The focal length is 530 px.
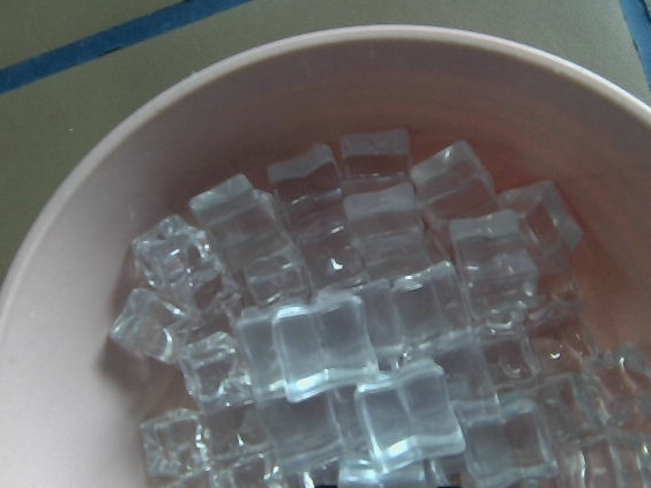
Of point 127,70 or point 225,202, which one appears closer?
point 225,202

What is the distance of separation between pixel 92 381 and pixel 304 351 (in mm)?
67

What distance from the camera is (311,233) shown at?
173mm

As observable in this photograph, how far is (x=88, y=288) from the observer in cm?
15.8

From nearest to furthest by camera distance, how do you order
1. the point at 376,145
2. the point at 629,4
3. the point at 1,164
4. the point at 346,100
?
the point at 346,100
the point at 376,145
the point at 629,4
the point at 1,164

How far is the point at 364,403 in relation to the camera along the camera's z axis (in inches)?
6.13

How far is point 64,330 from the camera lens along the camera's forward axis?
0.507ft

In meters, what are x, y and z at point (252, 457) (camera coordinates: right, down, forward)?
(-0.024, 0.069, 0.175)

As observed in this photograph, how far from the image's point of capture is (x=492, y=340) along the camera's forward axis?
0.556 ft

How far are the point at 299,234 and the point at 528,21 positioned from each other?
132mm

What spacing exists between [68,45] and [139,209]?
121 mm

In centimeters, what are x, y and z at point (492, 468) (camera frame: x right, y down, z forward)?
(5.1, 6.9, 16.3)

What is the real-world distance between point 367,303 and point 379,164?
0.046 meters

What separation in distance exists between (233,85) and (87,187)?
44 millimetres

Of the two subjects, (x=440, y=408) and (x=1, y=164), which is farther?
(x=1, y=164)

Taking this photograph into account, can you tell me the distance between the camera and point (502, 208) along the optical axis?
0.536ft

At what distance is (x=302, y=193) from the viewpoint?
0.175 m

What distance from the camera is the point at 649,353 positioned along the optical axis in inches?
6.42

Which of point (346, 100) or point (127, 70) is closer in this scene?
point (346, 100)

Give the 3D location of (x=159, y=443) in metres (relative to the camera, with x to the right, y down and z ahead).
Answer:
(-0.056, 0.067, 0.183)

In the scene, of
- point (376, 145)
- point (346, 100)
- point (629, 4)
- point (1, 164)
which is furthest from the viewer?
point (1, 164)

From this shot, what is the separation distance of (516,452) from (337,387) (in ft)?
0.193

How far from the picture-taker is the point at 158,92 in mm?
229
